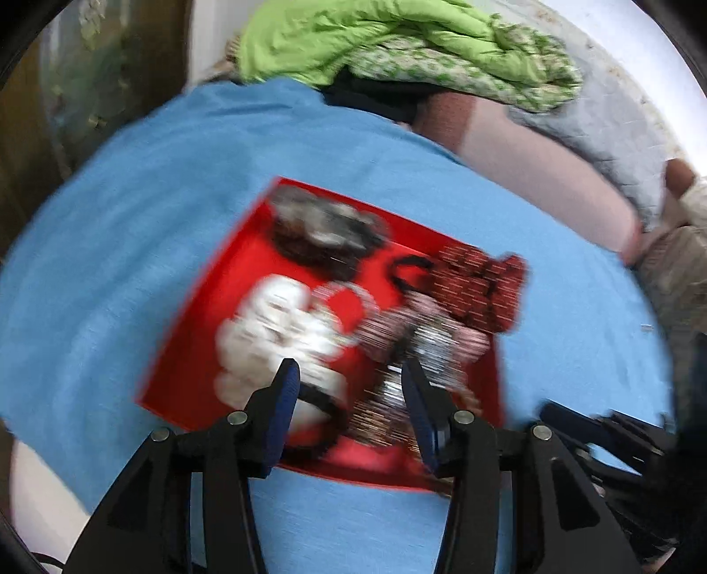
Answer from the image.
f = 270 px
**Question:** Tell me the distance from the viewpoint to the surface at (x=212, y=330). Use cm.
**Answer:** 17.1 centimetres

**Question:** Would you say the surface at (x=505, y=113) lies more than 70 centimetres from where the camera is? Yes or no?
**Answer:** No

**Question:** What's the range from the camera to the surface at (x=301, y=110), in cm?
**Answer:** 42.3 centimetres

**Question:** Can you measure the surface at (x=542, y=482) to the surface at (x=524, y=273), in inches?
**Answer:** 7.7 inches

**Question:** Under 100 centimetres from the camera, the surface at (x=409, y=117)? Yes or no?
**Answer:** Yes

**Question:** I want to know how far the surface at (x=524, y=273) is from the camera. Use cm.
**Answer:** 19.9 centimetres

